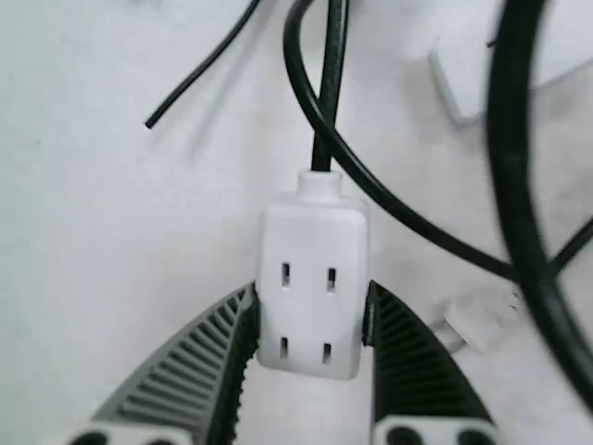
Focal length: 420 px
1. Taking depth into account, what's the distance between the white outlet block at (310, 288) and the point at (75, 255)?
Around 17.6 cm.
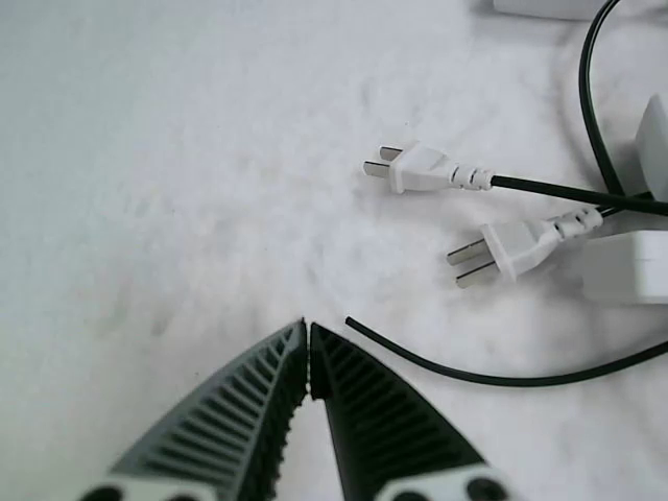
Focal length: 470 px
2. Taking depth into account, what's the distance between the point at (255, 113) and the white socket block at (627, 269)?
Around 14.8 cm.
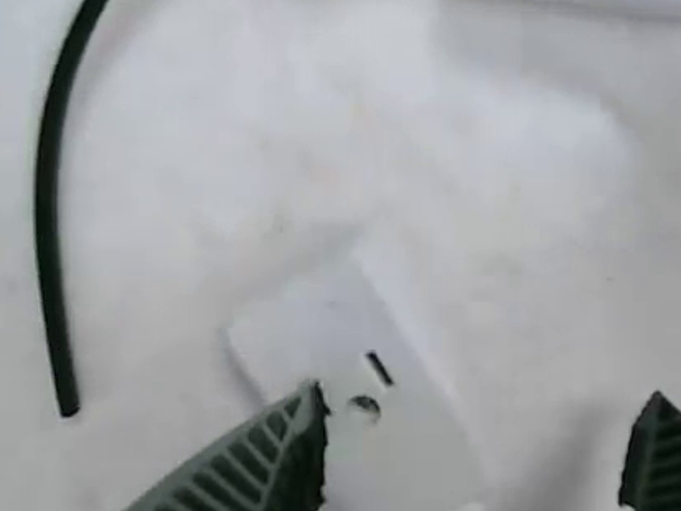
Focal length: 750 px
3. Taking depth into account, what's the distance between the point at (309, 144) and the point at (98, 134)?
Around 3.3 cm.
